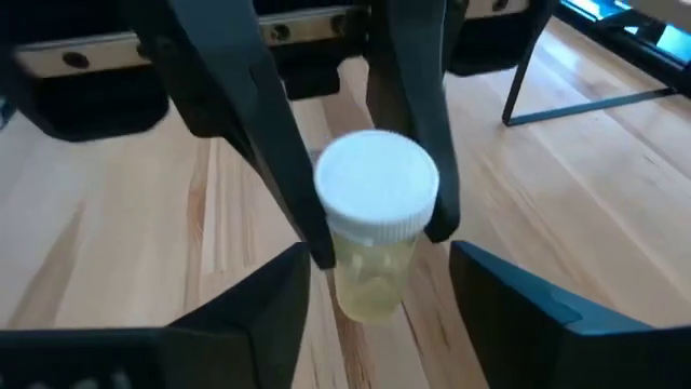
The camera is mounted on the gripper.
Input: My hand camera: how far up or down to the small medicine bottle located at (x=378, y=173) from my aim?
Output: 3.3 cm up.
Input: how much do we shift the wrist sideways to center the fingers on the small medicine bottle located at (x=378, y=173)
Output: 0.5 cm to the left.
